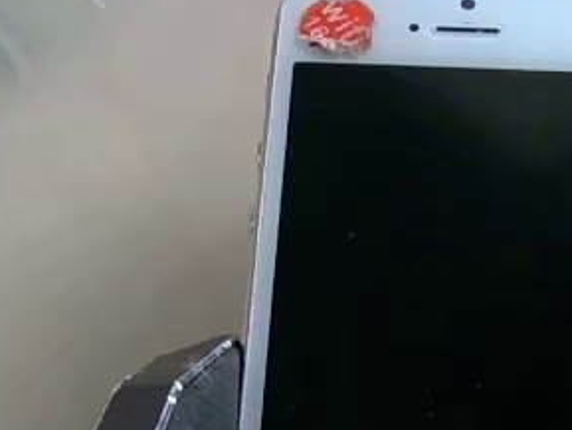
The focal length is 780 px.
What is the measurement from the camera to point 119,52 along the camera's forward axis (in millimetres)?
158

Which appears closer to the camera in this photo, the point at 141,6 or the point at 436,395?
the point at 436,395

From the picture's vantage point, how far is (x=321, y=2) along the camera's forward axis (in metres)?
0.121

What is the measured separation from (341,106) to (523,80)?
0.027 meters

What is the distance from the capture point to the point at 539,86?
112mm

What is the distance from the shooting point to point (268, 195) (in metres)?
0.108

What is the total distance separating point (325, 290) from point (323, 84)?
0.032 meters

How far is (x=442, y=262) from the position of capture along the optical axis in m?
0.101

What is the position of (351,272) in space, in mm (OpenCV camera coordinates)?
(9, 8, 102)

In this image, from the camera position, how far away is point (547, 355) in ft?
0.307

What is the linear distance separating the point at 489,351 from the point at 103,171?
0.261 ft

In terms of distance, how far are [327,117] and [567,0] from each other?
0.134 feet

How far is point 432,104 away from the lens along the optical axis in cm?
11.2

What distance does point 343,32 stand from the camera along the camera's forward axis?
11.8 centimetres

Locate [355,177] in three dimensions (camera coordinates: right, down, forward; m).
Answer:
(0.010, -0.005, 0.108)

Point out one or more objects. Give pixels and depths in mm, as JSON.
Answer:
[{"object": "phone", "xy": [458, 353], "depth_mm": 95}]
